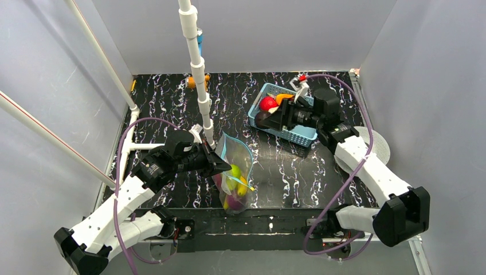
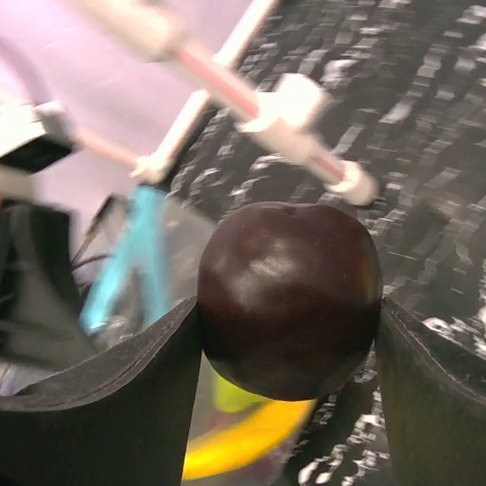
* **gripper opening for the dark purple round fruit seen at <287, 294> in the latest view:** 2 in
